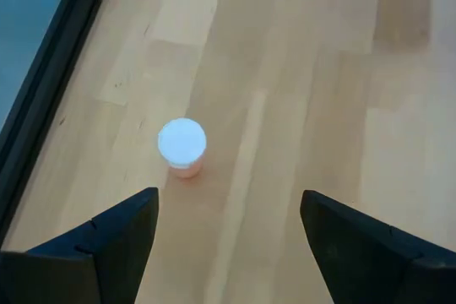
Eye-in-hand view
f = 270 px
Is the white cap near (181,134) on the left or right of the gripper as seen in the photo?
Left.

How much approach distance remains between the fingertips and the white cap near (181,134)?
Approximately 4.6 centimetres.

